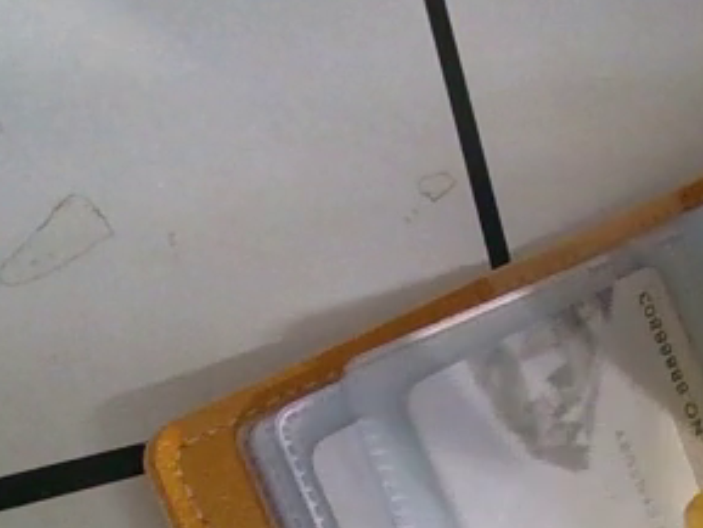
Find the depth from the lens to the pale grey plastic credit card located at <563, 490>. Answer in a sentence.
It's about 13.4cm away.

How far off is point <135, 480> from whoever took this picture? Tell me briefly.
Close to 12.3cm.

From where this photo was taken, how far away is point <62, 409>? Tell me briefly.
12.1cm from the camera.

